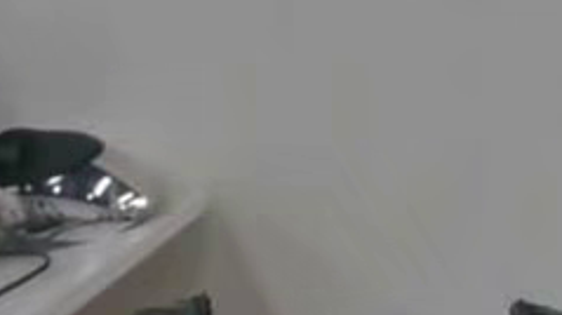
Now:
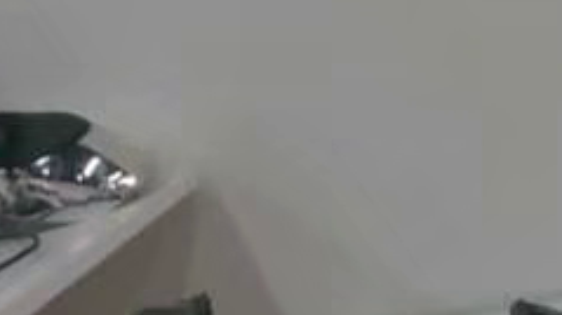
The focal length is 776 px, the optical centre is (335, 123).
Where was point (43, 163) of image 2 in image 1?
[55, 182]
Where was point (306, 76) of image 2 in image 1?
[320, 106]
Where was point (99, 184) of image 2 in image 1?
[110, 204]
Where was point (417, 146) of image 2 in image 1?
[426, 180]
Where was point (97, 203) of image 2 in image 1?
[107, 223]
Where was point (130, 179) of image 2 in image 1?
[141, 201]
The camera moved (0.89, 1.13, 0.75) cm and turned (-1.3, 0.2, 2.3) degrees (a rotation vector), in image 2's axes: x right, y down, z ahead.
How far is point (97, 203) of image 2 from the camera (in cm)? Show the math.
Match in image 1: (107, 223)
Lens distortion: small
Corrected for the turn = (107, 223) rotated by (1.3, -0.2, -2.3) degrees = (109, 214)
Shift in x = 109 - 97 = 12 px
Pixels from centre = 109 - 335 = -226 px
Depth = (focal length × move right - pixels from centre × move ahead) / shift = (776 × 0.89 - (-226) × 0.75) / 12 = (690.64 - (-169.5)) / 12 = 860.14 / 12 = 71.7 cm
